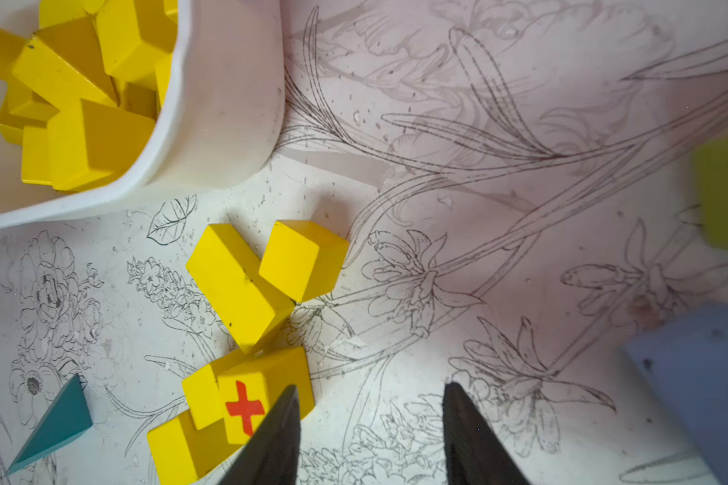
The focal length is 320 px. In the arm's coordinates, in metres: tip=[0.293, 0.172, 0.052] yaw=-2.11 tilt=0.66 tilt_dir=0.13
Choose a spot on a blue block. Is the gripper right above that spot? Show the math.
Blue block: pixel (65, 422)
Spot straight below the gripper: (417, 354)
Offset right in the picture ≈ -0.263 m
Offset up in the picture ≈ -0.082 m
Picture right, in the arm's axes = (cos(yaw), sin(yaw)) = (cos(-2.11), sin(-2.11)) = (-0.513, -0.858)
Picture up, in the arm's axes = (-sin(yaw), cos(yaw)) = (0.858, -0.513)
Move = offset right * picture right + offset up * picture up = -0.263 * (-0.513, -0.858) + (-0.082) * (0.858, -0.513) = (0.065, 0.268) m
Target = tip + move = (0.293, 0.172) + (0.065, 0.268) = (0.358, 0.440) m
Length of the move = sqrt(0.065^2 + 0.268^2) = 0.276 m
Lined up (within 0.02 m)? 0.276 >= 0.02, so no
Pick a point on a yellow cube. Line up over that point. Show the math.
Yellow cube: pixel (188, 449)
Spot straight below the gripper: (417, 354)
Offset right in the picture ≈ -0.103 m
Offset up in the picture ≈ -0.049 m
Picture right, in the arm's axes = (cos(yaw), sin(yaw)) = (cos(-2.11), sin(-2.11)) = (-0.513, -0.858)
Picture up, in the arm's axes = (-sin(yaw), cos(yaw)) = (0.858, -0.513)
Move = offset right * picture right + offset up * picture up = -0.103 * (-0.513, -0.858) + (-0.049) * (0.858, -0.513) = (0.011, 0.114) m
Target = tip + move = (0.293, 0.172) + (0.011, 0.114) = (0.304, 0.286) m
Length of the move = sqrt(0.011^2 + 0.114^2) = 0.115 m
Already lined up (within 0.02 m)? 0.115 >= 0.02, so no
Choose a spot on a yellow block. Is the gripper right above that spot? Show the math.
Yellow block: pixel (304, 255)
Spot straight below the gripper: (417, 354)
Offset right in the picture ≈ -0.039 m
Offset up in the picture ≈ 0.040 m
Picture right, in the arm's axes = (cos(yaw), sin(yaw)) = (cos(-2.11), sin(-2.11)) = (-0.513, -0.858)
Picture up, in the arm's axes = (-sin(yaw), cos(yaw)) = (0.858, -0.513)
Move = offset right * picture right + offset up * picture up = -0.039 * (-0.513, -0.858) + 0.040 * (0.858, -0.513) = (0.054, 0.013) m
Target = tip + move = (0.293, 0.172) + (0.054, 0.013) = (0.347, 0.185) m
Length of the move = sqrt(0.054^2 + 0.013^2) = 0.056 m
Lined up (within 0.02 m)? 0.056 >= 0.02, so no
